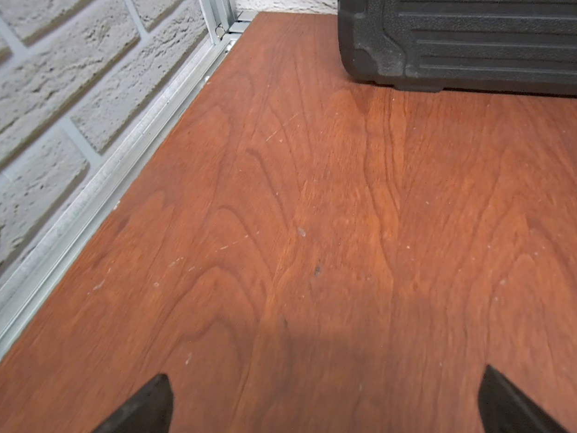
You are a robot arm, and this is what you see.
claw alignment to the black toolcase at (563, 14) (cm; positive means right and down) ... [+15.4, -9.8]
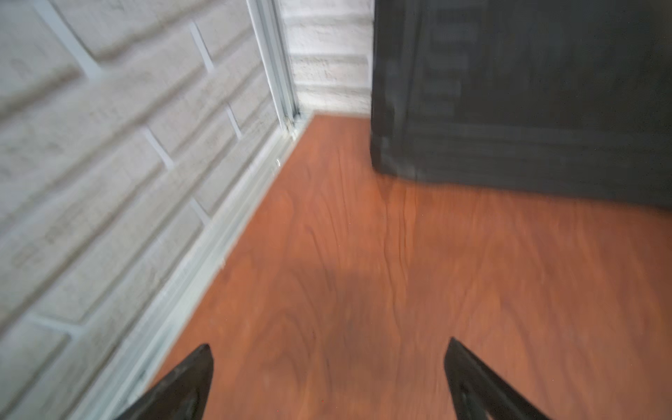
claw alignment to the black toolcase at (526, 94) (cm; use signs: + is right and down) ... [+14.8, -8.3]
